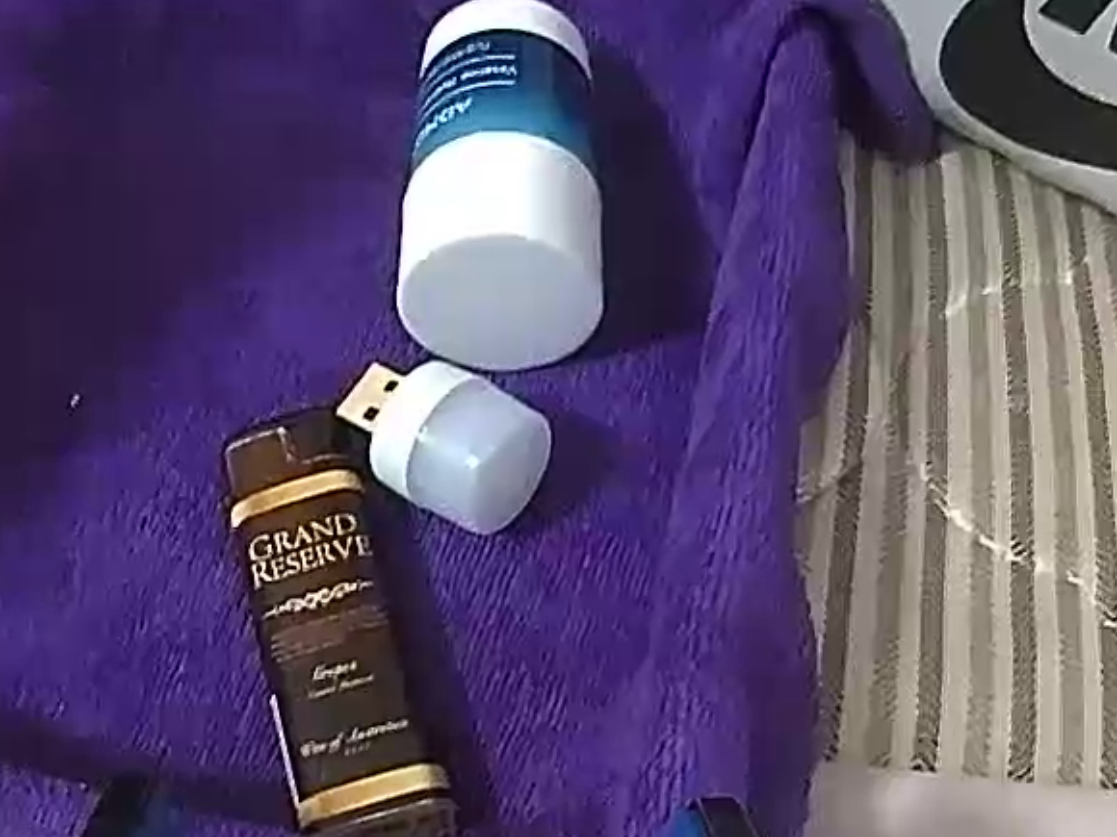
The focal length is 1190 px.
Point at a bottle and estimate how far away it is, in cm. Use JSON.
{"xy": [368, 780], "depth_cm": 16.8}
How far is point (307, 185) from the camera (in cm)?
25.5
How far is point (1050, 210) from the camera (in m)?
0.22
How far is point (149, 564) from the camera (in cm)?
20.8
